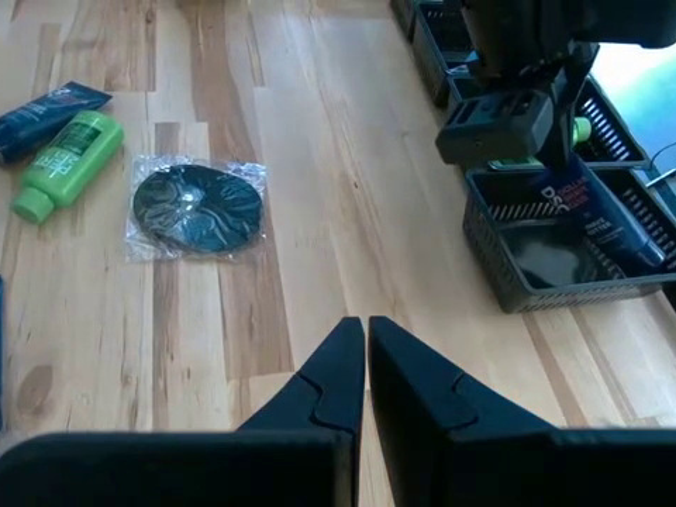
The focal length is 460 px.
1. what length is the green bottle at [65, 166]
99 mm
2. Is the width of the green bottle at [65, 166] above 30 mm? True or false?
true
